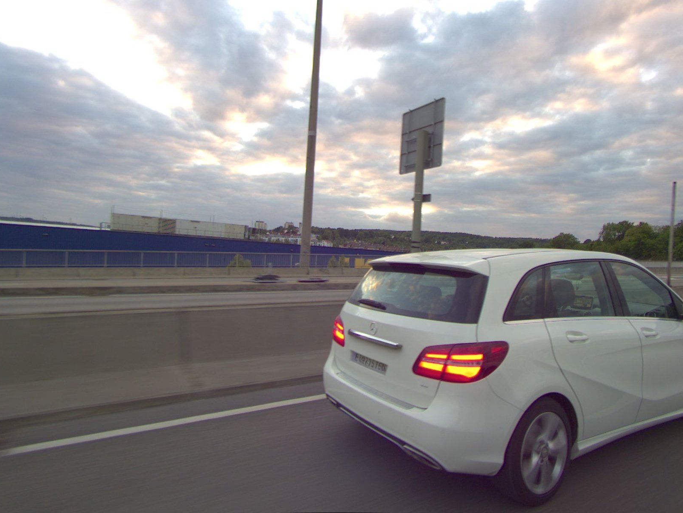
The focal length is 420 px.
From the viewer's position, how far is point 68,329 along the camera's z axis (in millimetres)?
4384

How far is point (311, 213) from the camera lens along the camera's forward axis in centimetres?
3228

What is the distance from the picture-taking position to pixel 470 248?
9.45 feet

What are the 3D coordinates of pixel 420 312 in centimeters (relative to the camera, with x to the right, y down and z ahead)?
(42, 29, 225)

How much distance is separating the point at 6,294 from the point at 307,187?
22.9 meters

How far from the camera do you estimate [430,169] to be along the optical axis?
1963 cm

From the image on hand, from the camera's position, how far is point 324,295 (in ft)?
7.08

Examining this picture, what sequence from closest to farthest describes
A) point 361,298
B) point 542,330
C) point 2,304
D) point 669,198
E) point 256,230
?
point 361,298 < point 542,330 < point 2,304 < point 669,198 < point 256,230

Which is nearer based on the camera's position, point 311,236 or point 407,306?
point 407,306

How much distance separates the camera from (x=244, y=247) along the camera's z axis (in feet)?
192

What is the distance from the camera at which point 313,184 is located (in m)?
32.2

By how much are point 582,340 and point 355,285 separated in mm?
1741

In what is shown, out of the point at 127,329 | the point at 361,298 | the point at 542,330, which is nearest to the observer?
the point at 361,298

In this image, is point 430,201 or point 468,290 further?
point 430,201

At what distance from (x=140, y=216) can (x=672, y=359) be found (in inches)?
2661

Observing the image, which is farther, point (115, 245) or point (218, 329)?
point (115, 245)

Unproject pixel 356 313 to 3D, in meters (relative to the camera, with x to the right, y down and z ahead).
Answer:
(0.07, 0.27, 2.06)

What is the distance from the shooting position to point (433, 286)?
2.34 m

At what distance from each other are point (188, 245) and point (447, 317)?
5581 centimetres

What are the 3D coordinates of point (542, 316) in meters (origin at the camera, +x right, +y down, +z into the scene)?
(1.32, 0.38, 2.77)

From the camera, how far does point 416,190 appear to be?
1953 cm

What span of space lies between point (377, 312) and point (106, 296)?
1212 centimetres

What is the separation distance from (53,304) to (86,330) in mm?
6820
